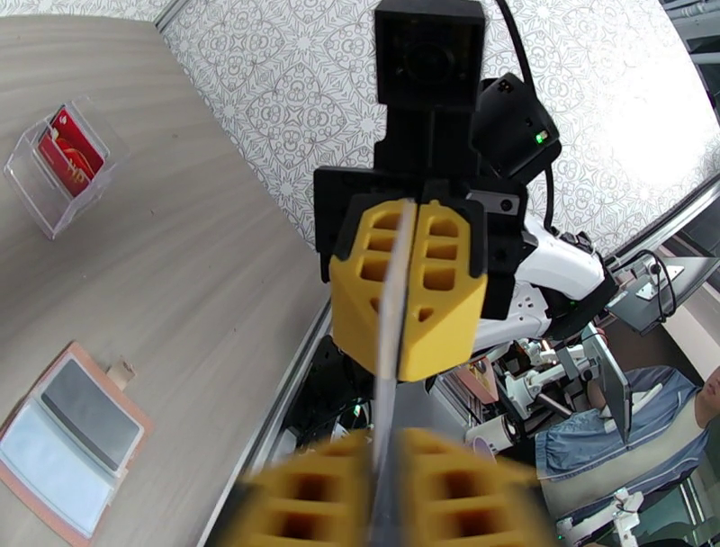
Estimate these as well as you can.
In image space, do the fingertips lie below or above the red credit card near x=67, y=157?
The fingertips appear below the red credit card near x=67, y=157 in the photo.
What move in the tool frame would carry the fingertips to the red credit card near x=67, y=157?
The gripper should go 0.313m to the left, 0.058m up and 0.239m forward.
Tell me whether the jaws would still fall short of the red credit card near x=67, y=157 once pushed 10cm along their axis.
Yes.
